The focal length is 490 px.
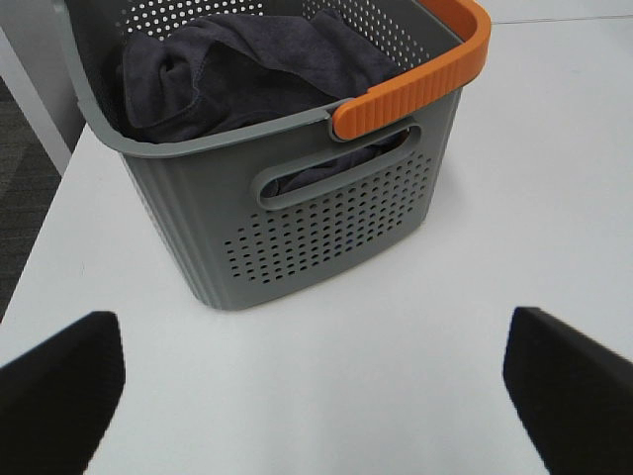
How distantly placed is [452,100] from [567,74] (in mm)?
359

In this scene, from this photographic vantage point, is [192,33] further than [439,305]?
Yes

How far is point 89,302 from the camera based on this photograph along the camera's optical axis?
16.42 inches

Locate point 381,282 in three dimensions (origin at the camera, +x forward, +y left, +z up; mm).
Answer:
(418, -57, -57)

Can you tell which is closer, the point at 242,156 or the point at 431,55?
the point at 242,156

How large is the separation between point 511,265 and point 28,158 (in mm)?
1610

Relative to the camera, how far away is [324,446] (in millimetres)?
335

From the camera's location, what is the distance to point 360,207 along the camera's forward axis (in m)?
0.361

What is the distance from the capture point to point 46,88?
0.550 metres

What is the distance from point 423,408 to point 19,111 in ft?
6.132

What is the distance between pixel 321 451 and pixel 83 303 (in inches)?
9.20

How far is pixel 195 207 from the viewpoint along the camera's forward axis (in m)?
0.291

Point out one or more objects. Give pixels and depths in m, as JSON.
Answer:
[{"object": "grey perforated basket", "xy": [326, 228], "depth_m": 0.359}, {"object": "towel", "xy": [246, 70], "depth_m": 0.430}]

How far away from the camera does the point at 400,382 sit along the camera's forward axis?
362 mm

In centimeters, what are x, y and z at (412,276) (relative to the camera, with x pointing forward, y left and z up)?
(42.2, -8.5, -5.2)

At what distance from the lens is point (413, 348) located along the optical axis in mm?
379

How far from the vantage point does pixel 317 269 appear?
395 mm

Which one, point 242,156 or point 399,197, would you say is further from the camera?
point 399,197
